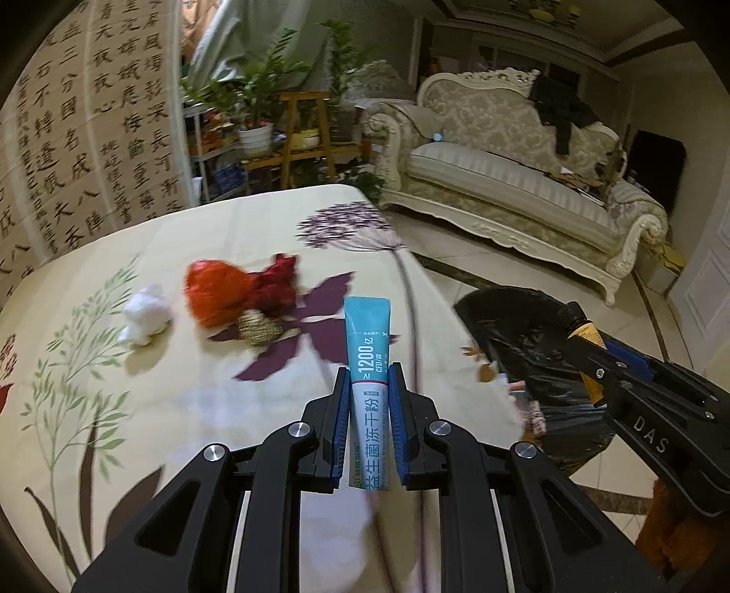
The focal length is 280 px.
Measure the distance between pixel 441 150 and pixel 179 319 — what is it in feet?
5.054

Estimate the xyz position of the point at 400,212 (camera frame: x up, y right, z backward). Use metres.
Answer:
(0.604, 0.205, -1.722)

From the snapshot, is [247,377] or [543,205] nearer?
[247,377]

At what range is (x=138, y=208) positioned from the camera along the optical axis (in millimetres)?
687

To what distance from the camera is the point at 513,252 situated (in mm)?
1509

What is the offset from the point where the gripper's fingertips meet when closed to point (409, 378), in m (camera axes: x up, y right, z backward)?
(-0.012, 0.027, -0.047)

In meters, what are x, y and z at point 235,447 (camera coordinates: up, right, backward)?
(-0.082, -0.078, -0.135)

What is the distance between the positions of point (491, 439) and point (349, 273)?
0.592ft

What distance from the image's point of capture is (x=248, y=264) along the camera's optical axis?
0.258m

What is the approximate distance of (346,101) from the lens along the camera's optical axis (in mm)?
1036

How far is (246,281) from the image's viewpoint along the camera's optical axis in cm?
19.3

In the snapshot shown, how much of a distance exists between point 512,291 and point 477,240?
1310mm

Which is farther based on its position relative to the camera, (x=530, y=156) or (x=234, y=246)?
(x=530, y=156)

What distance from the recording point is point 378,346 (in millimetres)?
126

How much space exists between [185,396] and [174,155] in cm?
100.8

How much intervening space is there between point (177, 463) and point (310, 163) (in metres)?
1.339

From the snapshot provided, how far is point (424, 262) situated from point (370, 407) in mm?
1319

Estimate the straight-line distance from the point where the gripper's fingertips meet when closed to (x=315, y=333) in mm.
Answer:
83

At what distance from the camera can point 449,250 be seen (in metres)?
1.462

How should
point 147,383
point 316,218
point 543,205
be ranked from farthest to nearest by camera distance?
point 543,205
point 316,218
point 147,383

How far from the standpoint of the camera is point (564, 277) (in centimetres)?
138.7

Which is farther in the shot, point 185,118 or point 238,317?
point 185,118

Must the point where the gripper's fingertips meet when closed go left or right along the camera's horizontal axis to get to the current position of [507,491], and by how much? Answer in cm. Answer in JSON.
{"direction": "right", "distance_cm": 4.0}

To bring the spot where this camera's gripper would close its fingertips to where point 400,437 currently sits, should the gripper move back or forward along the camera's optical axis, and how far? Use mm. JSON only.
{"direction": "back", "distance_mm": 52}

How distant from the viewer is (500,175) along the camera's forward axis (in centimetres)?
121.9

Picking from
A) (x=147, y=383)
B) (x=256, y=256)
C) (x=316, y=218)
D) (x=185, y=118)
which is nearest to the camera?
(x=147, y=383)

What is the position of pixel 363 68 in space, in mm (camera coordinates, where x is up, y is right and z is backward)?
(2742, -53, -2355)
